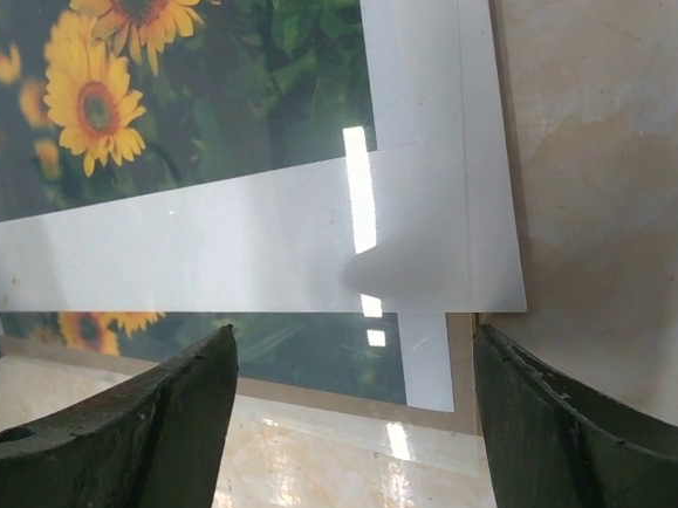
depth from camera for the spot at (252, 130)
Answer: about 172 mm
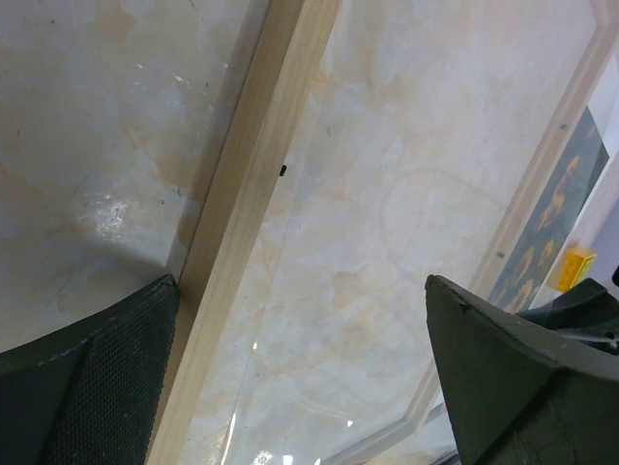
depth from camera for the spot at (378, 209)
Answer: about 229 mm
